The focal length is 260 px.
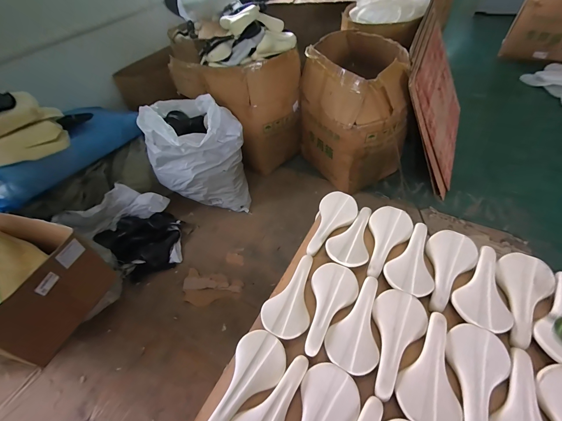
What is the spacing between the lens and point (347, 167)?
1.68 meters

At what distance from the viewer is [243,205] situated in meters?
1.83

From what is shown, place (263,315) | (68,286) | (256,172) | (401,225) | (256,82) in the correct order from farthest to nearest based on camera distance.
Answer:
(256,172), (256,82), (68,286), (401,225), (263,315)

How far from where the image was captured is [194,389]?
3.849ft

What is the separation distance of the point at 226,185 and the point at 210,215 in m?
0.28

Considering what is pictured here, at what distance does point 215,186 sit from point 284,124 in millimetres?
672

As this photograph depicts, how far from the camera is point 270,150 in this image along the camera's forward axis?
1899 mm

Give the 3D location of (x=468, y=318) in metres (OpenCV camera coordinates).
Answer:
(0.499, 0.286, 0.682)

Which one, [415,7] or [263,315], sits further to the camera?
[415,7]

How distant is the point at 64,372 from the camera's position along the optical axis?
4.267 ft

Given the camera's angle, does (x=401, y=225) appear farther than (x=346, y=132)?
No

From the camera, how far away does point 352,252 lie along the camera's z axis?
826mm

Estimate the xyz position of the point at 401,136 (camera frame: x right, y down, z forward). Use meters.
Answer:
(0.778, -0.480, 1.658)

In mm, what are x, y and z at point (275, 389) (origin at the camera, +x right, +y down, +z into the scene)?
(-14, 429, 615)

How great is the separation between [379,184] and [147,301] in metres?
1.73

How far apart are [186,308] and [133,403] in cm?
45.5

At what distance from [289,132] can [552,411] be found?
1.77 m

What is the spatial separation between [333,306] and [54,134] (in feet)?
6.29

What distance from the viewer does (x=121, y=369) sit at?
1.28 m

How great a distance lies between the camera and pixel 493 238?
4.939 feet

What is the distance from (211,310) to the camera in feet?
4.61

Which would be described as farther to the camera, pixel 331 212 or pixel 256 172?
pixel 256 172

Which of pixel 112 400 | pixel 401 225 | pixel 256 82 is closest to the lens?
pixel 401 225
